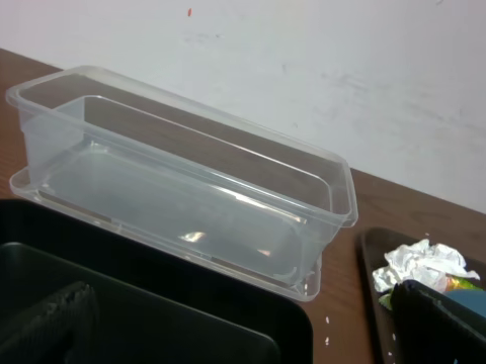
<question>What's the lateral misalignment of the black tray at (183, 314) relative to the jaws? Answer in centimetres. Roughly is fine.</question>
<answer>5 centimetres to the left</answer>
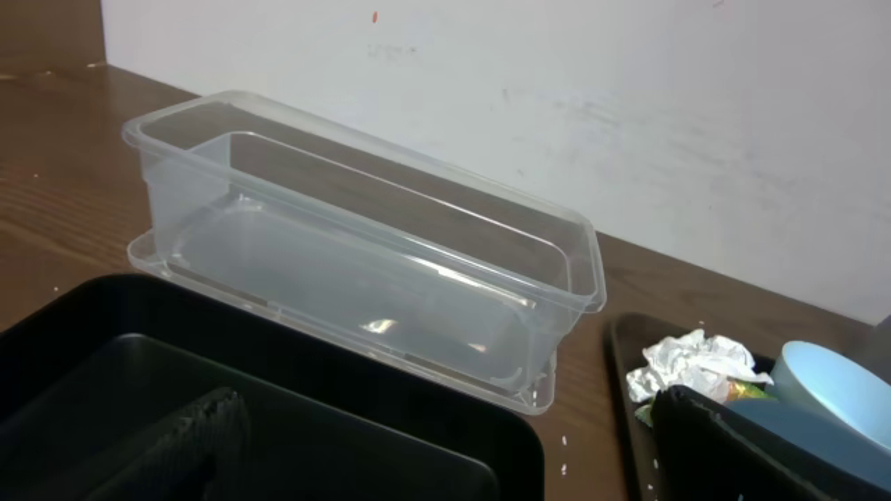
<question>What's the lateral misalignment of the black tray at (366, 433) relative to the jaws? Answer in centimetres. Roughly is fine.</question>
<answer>5 centimetres to the left</answer>
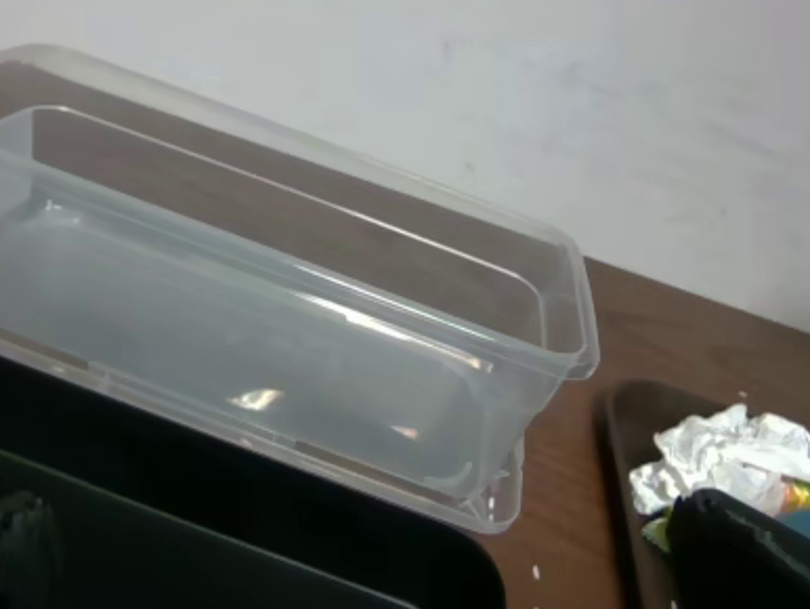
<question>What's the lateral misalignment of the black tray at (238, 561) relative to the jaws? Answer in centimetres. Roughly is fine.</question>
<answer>5 centimetres to the left</answer>
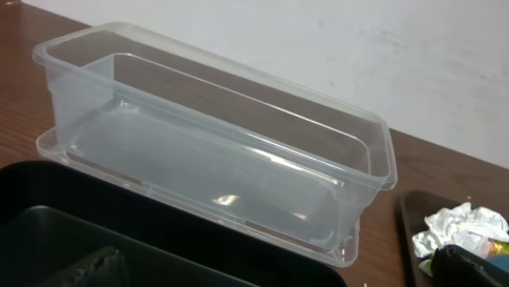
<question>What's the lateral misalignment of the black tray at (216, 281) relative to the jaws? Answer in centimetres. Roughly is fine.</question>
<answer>5 centimetres to the left</answer>
